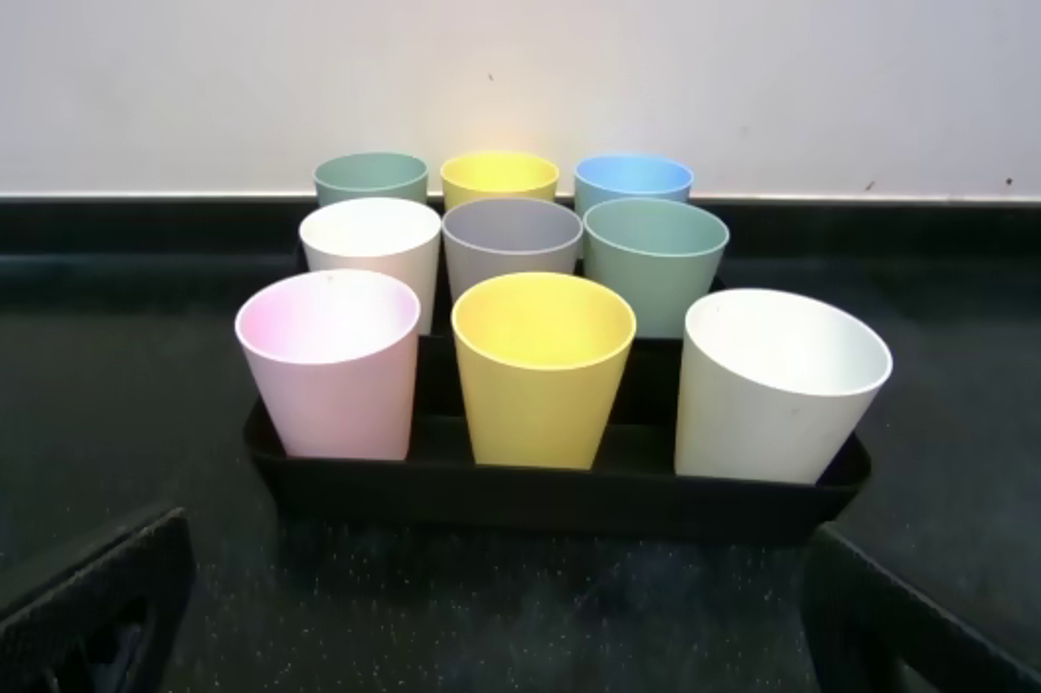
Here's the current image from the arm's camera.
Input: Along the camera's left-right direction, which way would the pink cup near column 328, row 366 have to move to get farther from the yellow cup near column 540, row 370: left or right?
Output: Left
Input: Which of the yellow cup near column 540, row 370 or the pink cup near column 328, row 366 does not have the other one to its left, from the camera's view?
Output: The pink cup
